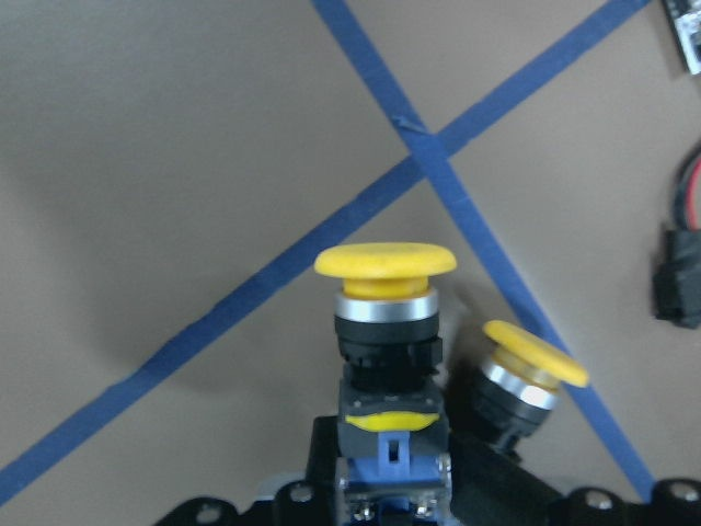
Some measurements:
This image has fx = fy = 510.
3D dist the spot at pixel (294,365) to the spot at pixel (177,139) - 9.0 centimetres
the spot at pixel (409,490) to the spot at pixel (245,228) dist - 10.2 centimetres
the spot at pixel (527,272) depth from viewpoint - 20.2 centimetres
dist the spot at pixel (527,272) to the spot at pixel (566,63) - 8.1 centimetres
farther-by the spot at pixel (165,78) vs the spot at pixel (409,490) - 4.6 centimetres
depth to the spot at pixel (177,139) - 17.2 centimetres
